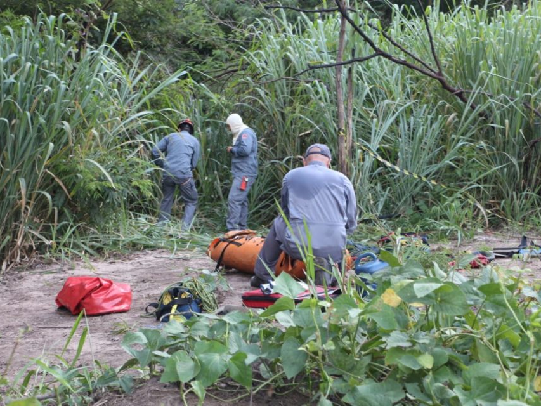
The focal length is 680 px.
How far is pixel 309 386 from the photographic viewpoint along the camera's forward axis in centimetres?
204

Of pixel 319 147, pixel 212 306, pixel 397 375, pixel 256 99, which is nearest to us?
pixel 397 375

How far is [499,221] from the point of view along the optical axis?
24.6 ft

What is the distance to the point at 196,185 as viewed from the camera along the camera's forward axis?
30.5 ft

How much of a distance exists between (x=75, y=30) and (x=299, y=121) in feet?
9.33

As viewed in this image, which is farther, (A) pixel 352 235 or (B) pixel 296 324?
(A) pixel 352 235

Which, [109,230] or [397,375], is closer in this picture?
[397,375]

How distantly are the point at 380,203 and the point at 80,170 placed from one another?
325cm

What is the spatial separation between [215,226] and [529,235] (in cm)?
377

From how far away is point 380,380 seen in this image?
2.04 meters

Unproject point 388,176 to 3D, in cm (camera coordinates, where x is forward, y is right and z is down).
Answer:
(765, 132, -30)

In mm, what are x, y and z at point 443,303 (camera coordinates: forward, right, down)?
(1942, 491, 286)

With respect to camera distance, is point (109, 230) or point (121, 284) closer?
point (121, 284)

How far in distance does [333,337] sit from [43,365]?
2.87 ft

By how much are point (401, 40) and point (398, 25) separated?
294 mm

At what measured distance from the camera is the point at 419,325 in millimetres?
2052

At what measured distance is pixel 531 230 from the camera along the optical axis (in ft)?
23.6

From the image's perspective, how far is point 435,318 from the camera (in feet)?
6.84

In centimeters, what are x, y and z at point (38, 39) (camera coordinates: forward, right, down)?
(591, -202, -143)

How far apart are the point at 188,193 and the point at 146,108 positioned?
1288 millimetres

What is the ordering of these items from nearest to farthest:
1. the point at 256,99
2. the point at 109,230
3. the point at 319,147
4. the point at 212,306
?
the point at 212,306 < the point at 319,147 < the point at 109,230 < the point at 256,99

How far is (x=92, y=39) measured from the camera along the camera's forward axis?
10959 mm

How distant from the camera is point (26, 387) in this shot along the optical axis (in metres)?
2.38
